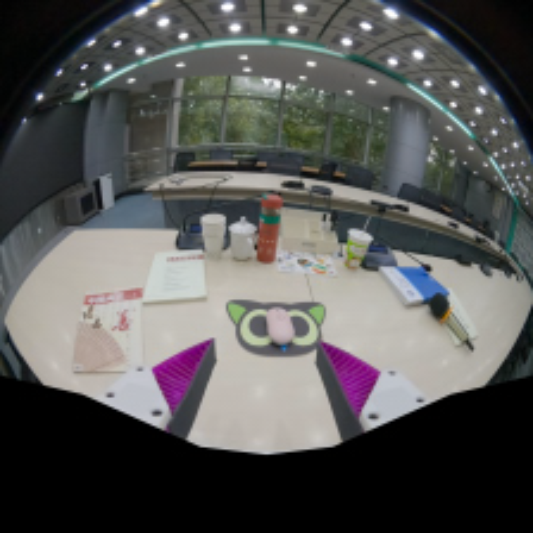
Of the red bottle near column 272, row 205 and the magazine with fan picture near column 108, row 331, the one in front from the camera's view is the magazine with fan picture.
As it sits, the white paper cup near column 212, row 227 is 139 mm tall.
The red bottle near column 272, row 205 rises 209 mm from the work surface.
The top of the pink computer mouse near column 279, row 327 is 34 mm above the work surface.
